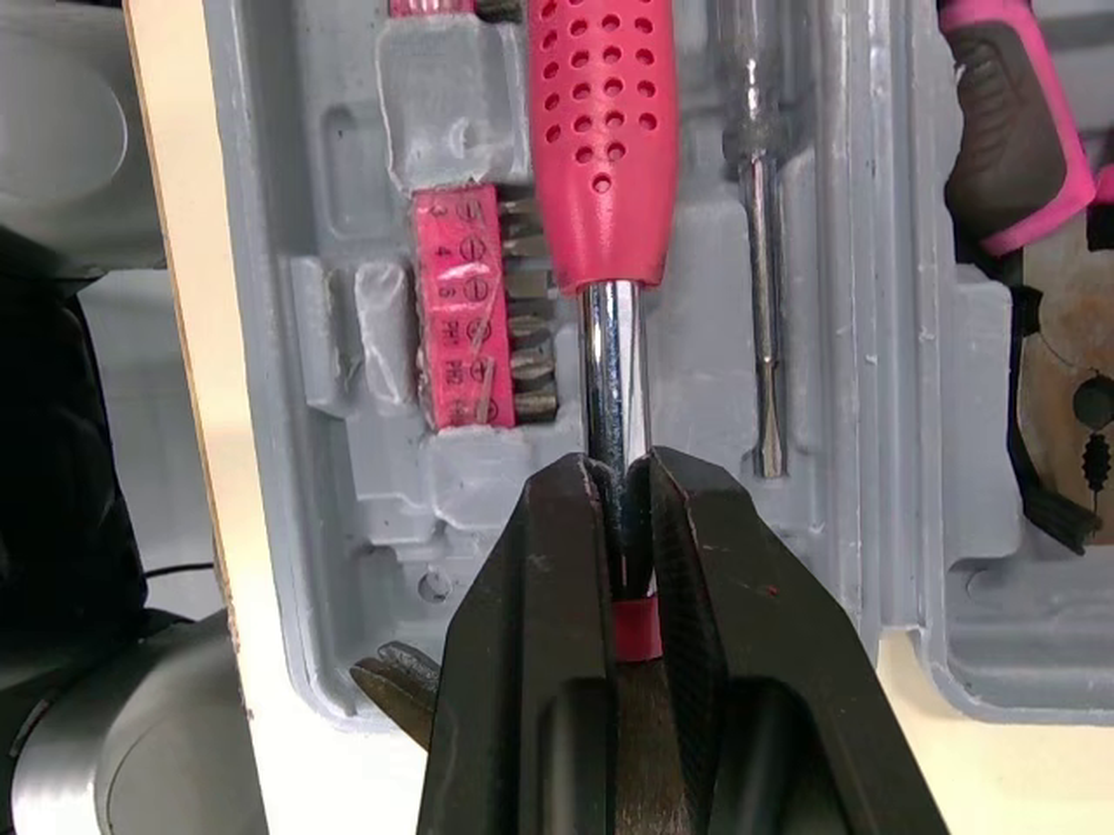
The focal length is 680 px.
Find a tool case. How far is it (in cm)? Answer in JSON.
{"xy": [354, 108], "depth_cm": 13.8}
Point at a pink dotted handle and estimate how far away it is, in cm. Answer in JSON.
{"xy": [604, 129], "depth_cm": 10.1}
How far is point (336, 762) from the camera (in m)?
0.163
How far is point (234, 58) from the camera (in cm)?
13.2
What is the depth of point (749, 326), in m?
0.129
